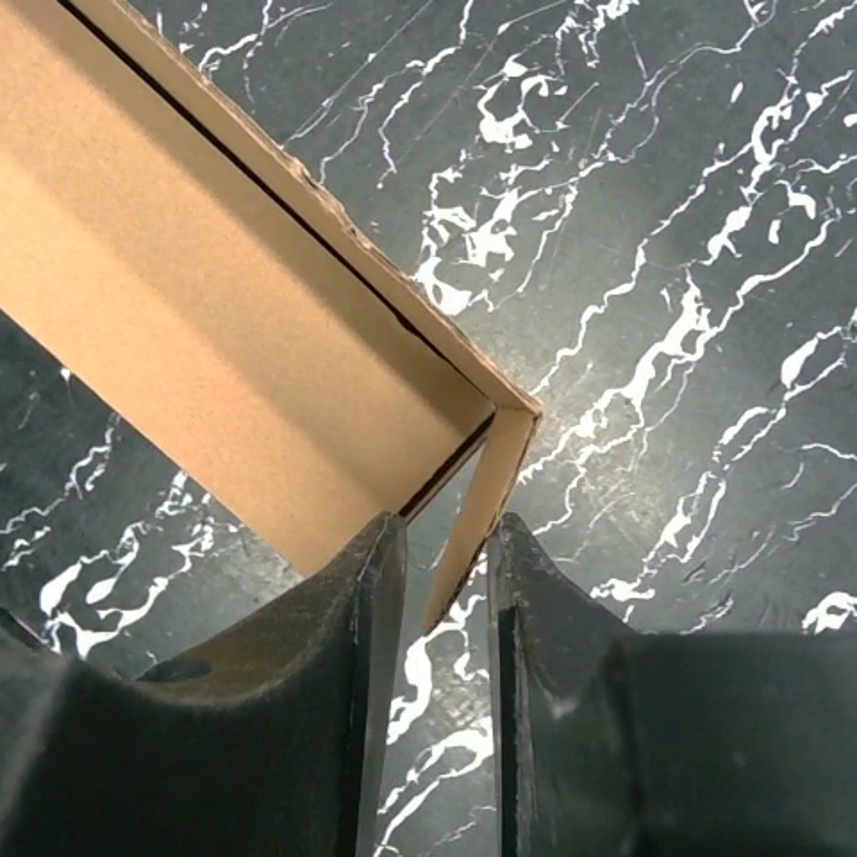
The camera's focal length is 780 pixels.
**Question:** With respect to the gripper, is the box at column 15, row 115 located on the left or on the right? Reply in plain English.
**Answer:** Relative to the end effector, the box at column 15, row 115 falls on the left.

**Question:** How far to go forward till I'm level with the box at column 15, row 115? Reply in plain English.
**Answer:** Along the gripper's pointing direction, the box at column 15, row 115 lies ahead of the fingertips by 83 millimetres.

